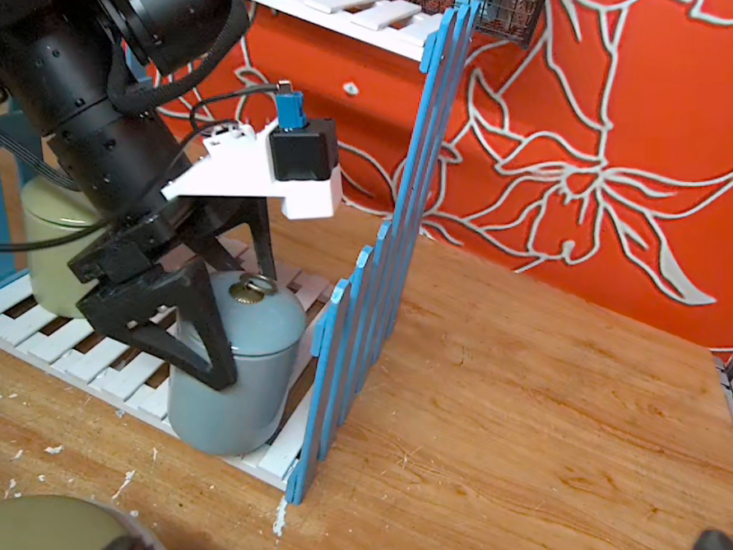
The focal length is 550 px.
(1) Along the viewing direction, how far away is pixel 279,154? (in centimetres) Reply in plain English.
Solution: The estimated depth of pixel 279,154 from the camera is 32.0 cm.
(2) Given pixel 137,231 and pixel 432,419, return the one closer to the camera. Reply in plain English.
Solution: Measured from the camera, the closer of pixel 137,231 and pixel 432,419 is pixel 137,231.
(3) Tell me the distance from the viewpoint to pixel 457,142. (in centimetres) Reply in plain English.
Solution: In camera coordinates, pixel 457,142 has a depth of 68.1 cm.
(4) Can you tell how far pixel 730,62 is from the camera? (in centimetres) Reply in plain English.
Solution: Along the camera's viewing axis, pixel 730,62 is 53.1 cm out.
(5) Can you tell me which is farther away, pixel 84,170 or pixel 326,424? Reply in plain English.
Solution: Comparing how far pixel 84,170 and pixel 326,424 are from the camera, the farther is pixel 326,424.
